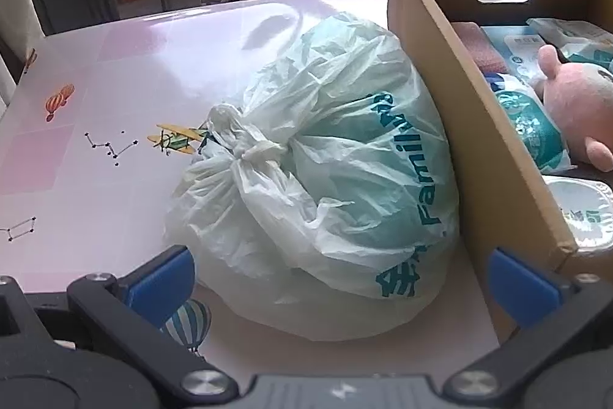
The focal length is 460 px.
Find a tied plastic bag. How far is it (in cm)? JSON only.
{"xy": [338, 167], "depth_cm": 26.3}
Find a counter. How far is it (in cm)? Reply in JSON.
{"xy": [105, 93], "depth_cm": 46.7}
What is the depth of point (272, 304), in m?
0.25
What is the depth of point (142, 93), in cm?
46.5
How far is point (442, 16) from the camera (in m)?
0.32
